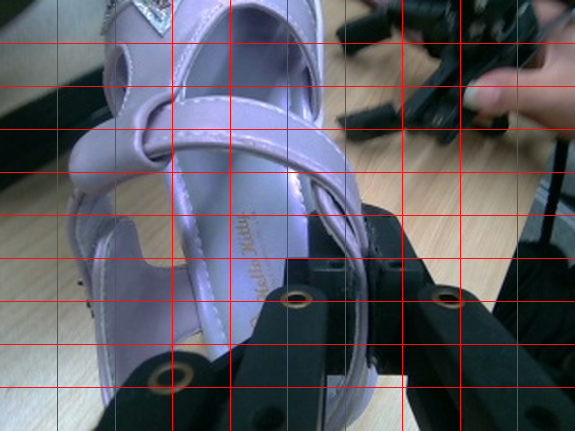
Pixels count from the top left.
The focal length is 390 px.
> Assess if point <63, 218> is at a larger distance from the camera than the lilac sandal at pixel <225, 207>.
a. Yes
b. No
a. Yes
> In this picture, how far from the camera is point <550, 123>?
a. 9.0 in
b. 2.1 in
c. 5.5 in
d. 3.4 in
a. 9.0 in
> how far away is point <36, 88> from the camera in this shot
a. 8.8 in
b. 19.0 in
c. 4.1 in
a. 8.8 in
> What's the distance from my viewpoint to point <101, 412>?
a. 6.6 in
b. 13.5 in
a. 6.6 in
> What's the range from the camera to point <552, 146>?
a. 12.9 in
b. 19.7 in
a. 12.9 in
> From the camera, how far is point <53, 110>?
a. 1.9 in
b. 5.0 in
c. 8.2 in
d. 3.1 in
c. 8.2 in
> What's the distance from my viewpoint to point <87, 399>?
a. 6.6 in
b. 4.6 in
a. 6.6 in
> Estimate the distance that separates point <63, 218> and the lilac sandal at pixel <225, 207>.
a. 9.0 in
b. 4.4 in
b. 4.4 in
